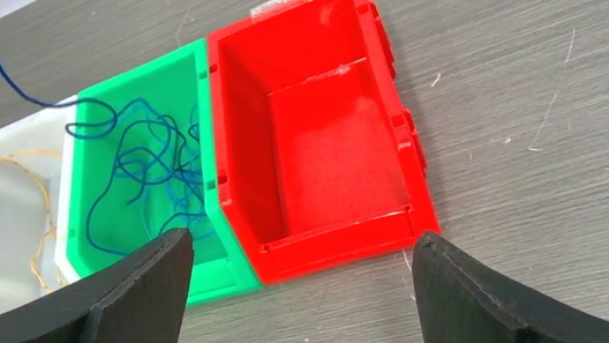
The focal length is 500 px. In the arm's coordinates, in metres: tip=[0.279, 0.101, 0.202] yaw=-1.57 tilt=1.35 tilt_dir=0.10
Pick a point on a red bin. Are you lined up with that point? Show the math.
Red bin: pixel (326, 204)
Where the gripper would land if lowered straight down: (426, 335)
Error right in the image ≈ -0.062 m
Error up in the image ≈ 0.096 m
Image right, in the arm's axes = (cos(yaw), sin(yaw)) = (cos(-1.57), sin(-1.57)) = (0.001, -1.000)
Image up, in the arm's axes = (-sin(yaw), cos(yaw)) = (1.000, 0.001)
Move = error right × image right + error up × image up = -0.062 × (0.001, -1.000) + 0.096 × (1.000, 0.001) = (0.096, 0.062) m
New position = tip + move = (0.279, 0.101) + (0.096, 0.062) = (0.375, 0.163) m
Length of the move = √(0.096² + 0.062²) = 0.114 m
Lined up (within 0.02 m)? 0.114 ≥ 0.02, so no
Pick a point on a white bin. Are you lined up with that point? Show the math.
White bin: pixel (0, 226)
Where the gripper would land if lowered straight down: (426, 335)
Error right in the image ≈ -0.341 m
Error up in the image ≈ 0.103 m
Image right, in the arm's axes = (cos(yaw), sin(yaw)) = (cos(-1.57), sin(-1.57)) = (0.001, -1.000)
Image up, in the arm's axes = (-sin(yaw), cos(yaw)) = (1.000, 0.001)
Move = error right × image right + error up × image up = -0.341 × (0.001, -1.000) + 0.103 × (1.000, 0.001) = (0.103, 0.341) m
New position = tip + move = (0.279, 0.101) + (0.103, 0.341) = (0.382, 0.442) m
Length of the move = √(0.103² + 0.341²) = 0.356 m
Lined up (within 0.02 m)? 0.356 ≥ 0.02, so no
